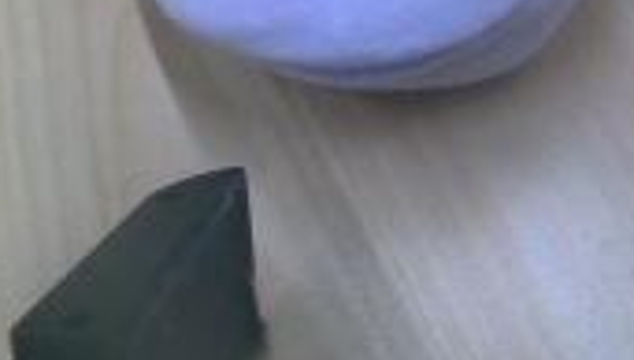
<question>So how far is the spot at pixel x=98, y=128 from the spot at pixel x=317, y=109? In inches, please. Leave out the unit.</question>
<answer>1.3</answer>
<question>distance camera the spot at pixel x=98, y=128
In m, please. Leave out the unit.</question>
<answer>0.128</answer>
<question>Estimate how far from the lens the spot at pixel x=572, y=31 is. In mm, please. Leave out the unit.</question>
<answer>121</answer>
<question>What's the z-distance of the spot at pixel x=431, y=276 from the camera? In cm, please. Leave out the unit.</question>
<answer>10.8</answer>
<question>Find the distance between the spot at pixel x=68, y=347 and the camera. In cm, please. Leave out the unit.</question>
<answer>6.5</answer>
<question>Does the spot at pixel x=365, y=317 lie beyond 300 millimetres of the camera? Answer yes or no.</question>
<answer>No.</answer>
